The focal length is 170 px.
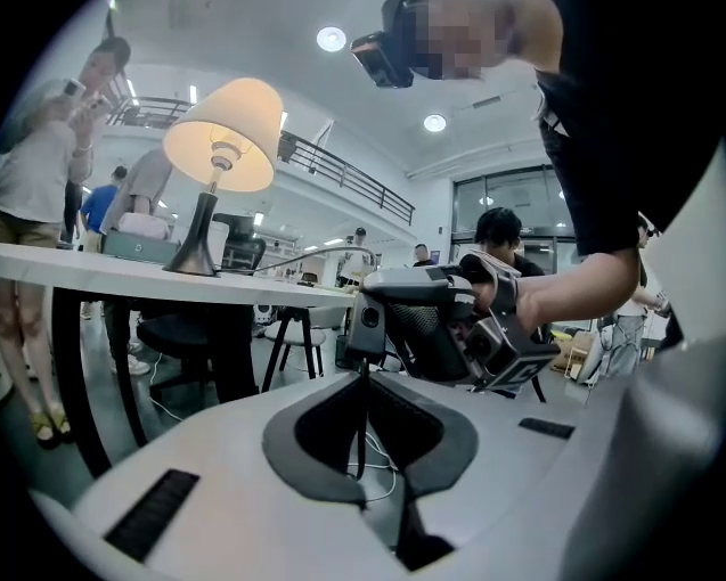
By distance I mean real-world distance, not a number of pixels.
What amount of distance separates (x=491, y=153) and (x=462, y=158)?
79.2cm

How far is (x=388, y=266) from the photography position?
564.4 centimetres

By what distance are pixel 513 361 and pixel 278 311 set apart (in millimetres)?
2604

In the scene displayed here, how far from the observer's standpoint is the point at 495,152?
9.674 ft

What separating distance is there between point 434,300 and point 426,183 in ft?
19.625

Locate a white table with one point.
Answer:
(135, 279)

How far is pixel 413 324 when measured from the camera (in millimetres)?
160

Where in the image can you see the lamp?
(222, 136)

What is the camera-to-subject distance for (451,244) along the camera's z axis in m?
4.354

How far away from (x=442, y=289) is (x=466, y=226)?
5094mm

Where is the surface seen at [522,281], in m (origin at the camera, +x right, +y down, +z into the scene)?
(0.158, -0.009, 0.135)

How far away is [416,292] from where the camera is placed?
140 millimetres

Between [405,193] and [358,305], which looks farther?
[405,193]

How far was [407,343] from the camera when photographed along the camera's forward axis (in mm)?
159

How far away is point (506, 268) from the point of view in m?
0.156

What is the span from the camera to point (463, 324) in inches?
6.27

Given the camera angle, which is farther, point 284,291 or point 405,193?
point 405,193

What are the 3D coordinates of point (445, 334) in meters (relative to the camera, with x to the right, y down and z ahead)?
(0.082, 0.044, 0.160)
